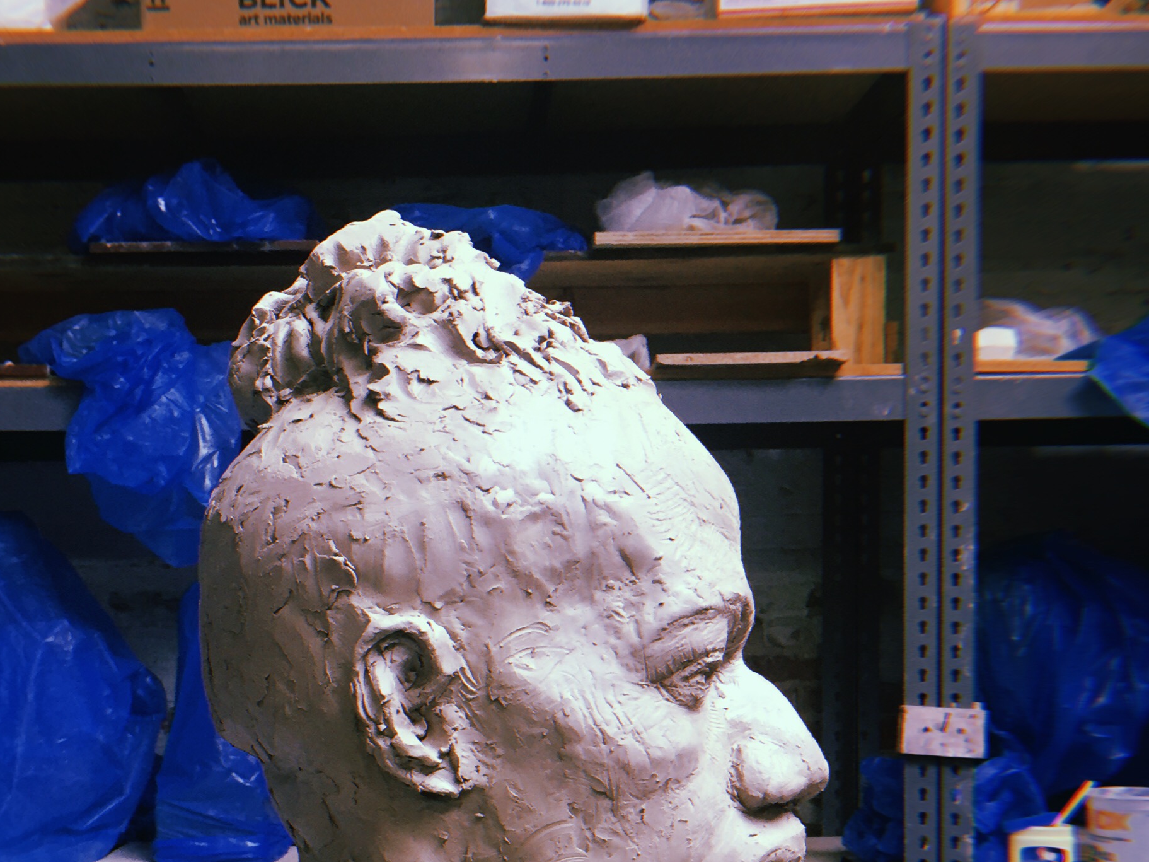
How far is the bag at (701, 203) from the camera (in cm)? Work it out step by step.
Endpoints: (596, 207), (778, 210)
True size ≈ 31.1 cm
Size in pixels = √((778 − 596)² + (210 − 207)²) = 182 px
Focal length ≈ 1720 px
Distance from the camera = focal length × true size / size in pixels = 1720 × 31.1 / 182 = 293.9 cm
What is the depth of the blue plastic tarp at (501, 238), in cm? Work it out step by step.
Endpoints: (392, 207), (587, 248)
True size ≈ 33.1 cm
Size in pixels = √((587 − 392)² + (248 − 207)²) = 199 px
Distance from the camera = focal length × true size / size in pixels = 1720 × 33.1 / 199 = 286.1 cm
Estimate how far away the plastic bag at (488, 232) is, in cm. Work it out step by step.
Endpoints: (393, 207), (586, 249)
True size ≈ 32.9 cm
Size in pixels = √((586 − 393)² + (249 − 207)²) = 198 px
Distance from the camera = focal length × true size / size in pixels = 1720 × 32.9 / 198 = 285.8 cm
